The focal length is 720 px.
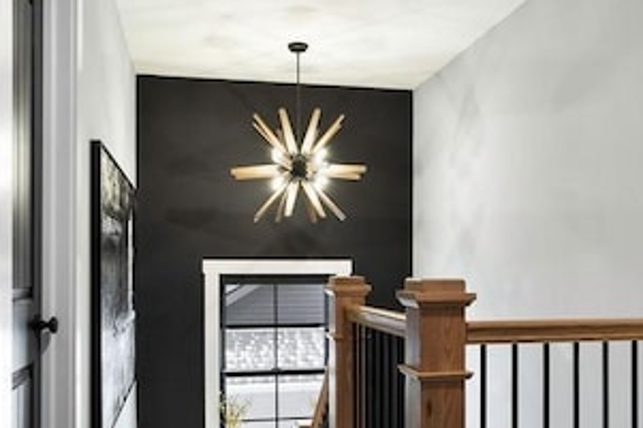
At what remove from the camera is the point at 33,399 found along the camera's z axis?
212 cm

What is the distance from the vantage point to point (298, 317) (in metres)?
5.71

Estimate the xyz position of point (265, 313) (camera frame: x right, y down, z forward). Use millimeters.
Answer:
(-441, 796, 5660)

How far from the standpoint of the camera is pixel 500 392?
3.96 metres

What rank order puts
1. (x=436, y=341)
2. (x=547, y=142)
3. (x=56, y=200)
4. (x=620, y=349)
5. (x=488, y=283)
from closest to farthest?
(x=436, y=341), (x=56, y=200), (x=620, y=349), (x=547, y=142), (x=488, y=283)

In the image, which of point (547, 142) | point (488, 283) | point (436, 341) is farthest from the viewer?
point (488, 283)

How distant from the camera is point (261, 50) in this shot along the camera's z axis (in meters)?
4.80

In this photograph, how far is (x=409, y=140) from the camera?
229 inches

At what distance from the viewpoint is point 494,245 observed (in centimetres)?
423

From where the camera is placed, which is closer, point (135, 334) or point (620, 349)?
point (620, 349)

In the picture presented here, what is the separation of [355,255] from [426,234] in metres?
0.59

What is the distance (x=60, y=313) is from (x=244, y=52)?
9.71ft

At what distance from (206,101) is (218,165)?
49 cm

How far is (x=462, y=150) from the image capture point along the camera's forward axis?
4.79m

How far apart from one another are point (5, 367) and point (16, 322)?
55 cm

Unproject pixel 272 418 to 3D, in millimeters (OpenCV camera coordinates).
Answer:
(-391, 1627, 5606)

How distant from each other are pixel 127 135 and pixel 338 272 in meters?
1.93

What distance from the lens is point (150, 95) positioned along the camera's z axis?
5.43m

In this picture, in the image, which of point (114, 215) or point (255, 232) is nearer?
point (114, 215)

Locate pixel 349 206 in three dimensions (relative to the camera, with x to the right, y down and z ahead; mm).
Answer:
(219, -50, 5671)

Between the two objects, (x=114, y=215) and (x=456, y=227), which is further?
(x=456, y=227)

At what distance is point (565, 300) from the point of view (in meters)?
3.42

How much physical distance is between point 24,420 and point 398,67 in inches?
149
